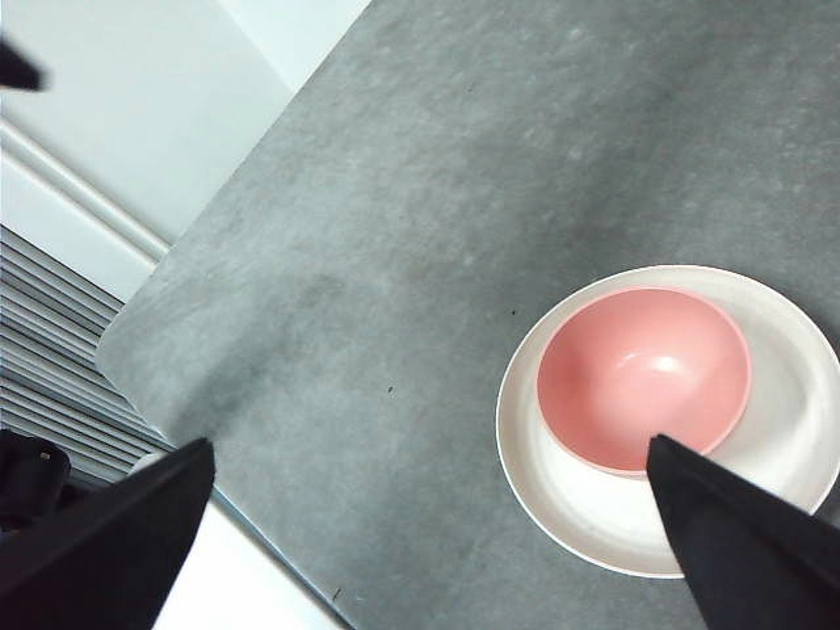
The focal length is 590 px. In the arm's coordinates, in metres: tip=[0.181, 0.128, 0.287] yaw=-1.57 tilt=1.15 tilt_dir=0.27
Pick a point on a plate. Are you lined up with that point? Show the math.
Plate: at (578, 513)
Spot straight below the gripper: below the picture
Gap right in the picture ~ -0.046 m
Gap up in the picture ~ 0.086 m
Picture right, in the arm's axes = (cos(yaw), sin(yaw)) = (cos(-1.57), sin(-1.57)) = (0.001, -1.000)
Picture up, in the arm's axes = (-sin(yaw), cos(yaw)) = (1.000, 0.001)
Move = gap right * picture right + gap up * picture up = -0.046 * (0.001, -1.000) + 0.086 * (1.000, 0.001) = (0.086, 0.046) m
New position = tip + move = (0.181, 0.128) + (0.086, 0.046) = (0.267, 0.174) m
Length of the move = sqrt(0.086**2 + 0.046**2) = 0.098 m
Lined up (within 0.02 m)? 0.098 >= 0.02, so no
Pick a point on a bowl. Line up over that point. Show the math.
Bowl: at (643, 378)
Spot straight below the gripper: below the picture
Gap right in the picture ~ 0.013 m
Gap up in the picture ~ 0.165 m
Picture right, in the arm's axes = (cos(yaw), sin(yaw)) = (cos(-1.57), sin(-1.57)) = (0.001, -1.000)
Picture up, in the arm's axes = (-sin(yaw), cos(yaw)) = (1.000, 0.001)
Move = gap right * picture right + gap up * picture up = 0.013 * (0.001, -1.000) + 0.165 * (1.000, 0.001) = (0.165, -0.013) m
New position = tip + move = (0.181, 0.128) + (0.165, -0.013) = (0.346, 0.115) m
Length of the move = sqrt(0.165**2 + (-0.013)**2) = 0.166 m
Lined up before the move (within 0.02 m)? 0.166 >= 0.02, so no
